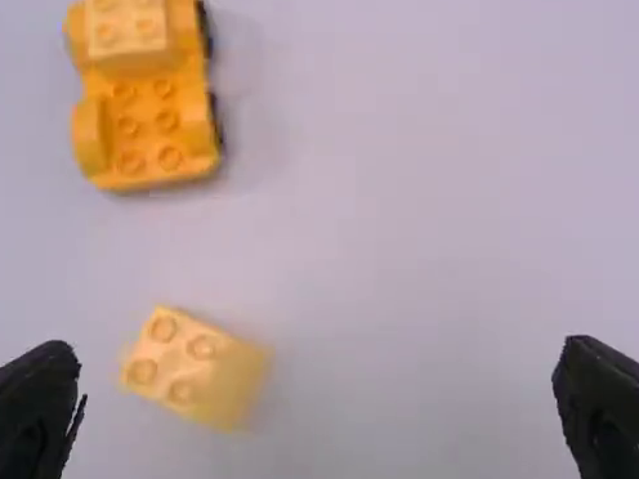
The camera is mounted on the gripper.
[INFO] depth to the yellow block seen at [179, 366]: 0.175 metres
